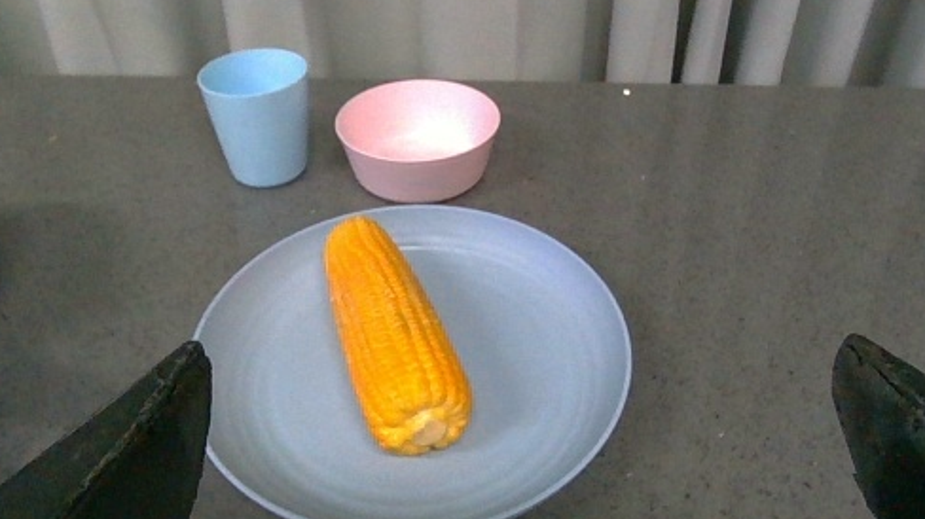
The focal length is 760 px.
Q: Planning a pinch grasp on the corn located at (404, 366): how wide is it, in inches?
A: 1.9
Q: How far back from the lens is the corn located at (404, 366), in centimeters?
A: 34.8
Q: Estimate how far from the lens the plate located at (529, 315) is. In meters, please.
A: 0.437
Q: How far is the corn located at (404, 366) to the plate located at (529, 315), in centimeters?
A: 11.1
